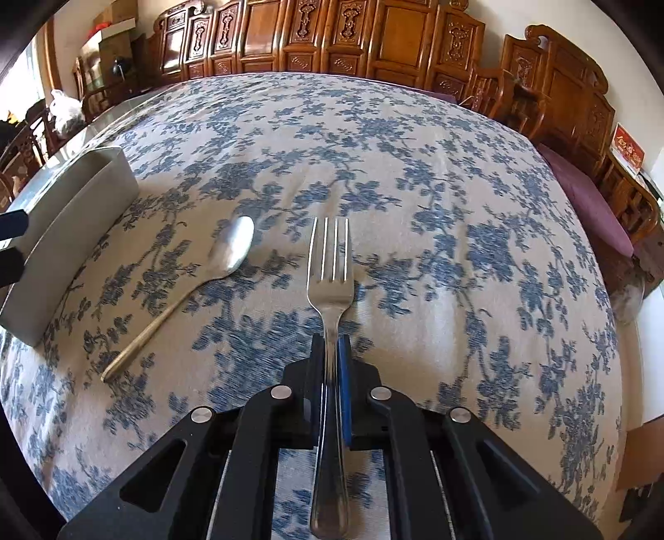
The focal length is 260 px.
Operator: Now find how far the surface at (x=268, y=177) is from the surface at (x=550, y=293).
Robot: 10.5 inches.
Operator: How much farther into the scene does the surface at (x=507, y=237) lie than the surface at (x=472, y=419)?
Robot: 5.0 inches.
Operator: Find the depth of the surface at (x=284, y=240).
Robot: 6.6 inches.
